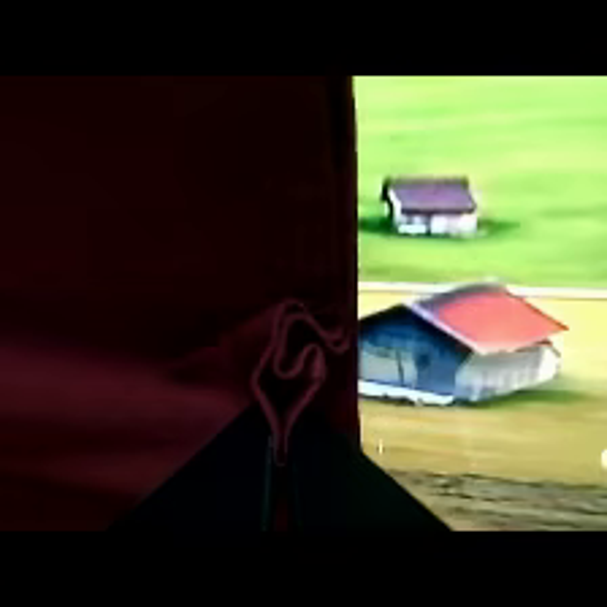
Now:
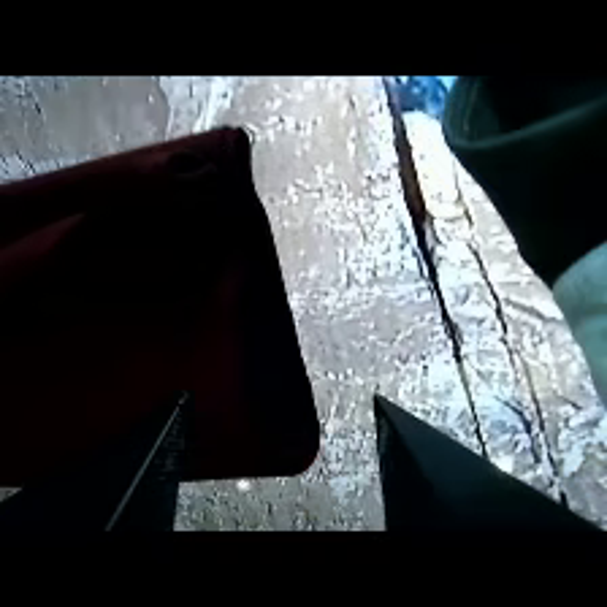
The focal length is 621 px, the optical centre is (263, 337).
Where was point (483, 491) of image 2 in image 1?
on the gripper
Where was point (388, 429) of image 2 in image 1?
on the gripper
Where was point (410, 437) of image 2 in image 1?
on the gripper
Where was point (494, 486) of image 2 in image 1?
on the gripper
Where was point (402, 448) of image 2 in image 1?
on the gripper
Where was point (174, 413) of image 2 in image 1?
on the gripper
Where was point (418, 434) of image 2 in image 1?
on the gripper
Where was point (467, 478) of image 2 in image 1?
on the gripper
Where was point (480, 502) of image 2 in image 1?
on the gripper
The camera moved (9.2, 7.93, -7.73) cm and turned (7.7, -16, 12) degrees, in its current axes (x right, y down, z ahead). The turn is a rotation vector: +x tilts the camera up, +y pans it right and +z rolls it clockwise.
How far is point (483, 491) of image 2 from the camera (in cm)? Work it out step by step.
In image 1: it moves with the camera, so can't triangulate
Depth ≈ 11.1 cm
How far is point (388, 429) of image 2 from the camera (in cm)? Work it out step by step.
In image 1: it moves with the camera, so can't triangulate
Depth ≈ 14.7 cm
